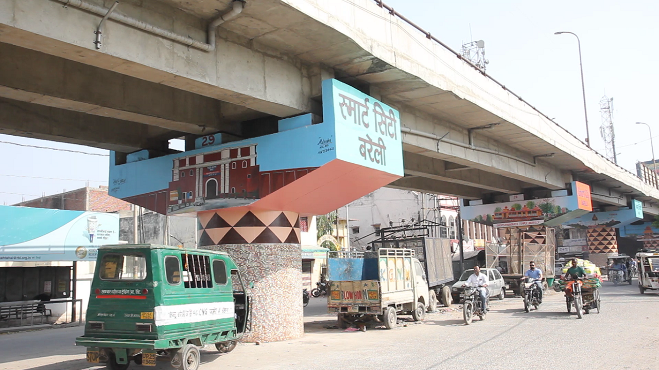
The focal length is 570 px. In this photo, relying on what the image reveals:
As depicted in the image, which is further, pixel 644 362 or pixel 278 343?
pixel 278 343

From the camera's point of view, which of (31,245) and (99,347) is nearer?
(99,347)

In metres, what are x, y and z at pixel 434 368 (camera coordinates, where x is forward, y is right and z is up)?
(9.45, 1.74, -3.05)

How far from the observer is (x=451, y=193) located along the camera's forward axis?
3006 centimetres

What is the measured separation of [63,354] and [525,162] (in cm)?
1861

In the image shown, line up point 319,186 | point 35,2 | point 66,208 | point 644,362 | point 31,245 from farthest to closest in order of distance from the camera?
point 66,208 > point 31,245 > point 319,186 > point 644,362 > point 35,2

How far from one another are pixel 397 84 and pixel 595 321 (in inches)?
331

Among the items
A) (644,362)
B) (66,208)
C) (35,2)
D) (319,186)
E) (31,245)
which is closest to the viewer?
(35,2)

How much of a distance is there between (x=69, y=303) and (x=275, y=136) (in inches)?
625

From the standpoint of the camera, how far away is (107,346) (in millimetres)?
9359

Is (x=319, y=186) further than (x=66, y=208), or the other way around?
(x=66, y=208)

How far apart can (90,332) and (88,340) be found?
13 cm

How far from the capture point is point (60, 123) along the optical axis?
43.1 feet

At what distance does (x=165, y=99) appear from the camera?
12.5 metres

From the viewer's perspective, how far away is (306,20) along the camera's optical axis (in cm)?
1043

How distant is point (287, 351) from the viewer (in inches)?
476

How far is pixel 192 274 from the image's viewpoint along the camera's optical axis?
1040 centimetres

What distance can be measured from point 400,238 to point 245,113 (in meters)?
18.6

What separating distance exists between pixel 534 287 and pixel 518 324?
4177 mm

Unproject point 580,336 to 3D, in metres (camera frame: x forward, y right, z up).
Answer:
(12.62, 5.57, -3.37)

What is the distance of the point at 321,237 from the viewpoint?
148 feet

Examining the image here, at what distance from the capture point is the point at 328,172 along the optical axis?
12.5 m

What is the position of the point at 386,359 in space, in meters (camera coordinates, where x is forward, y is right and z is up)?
(10.64, 1.07, -3.27)
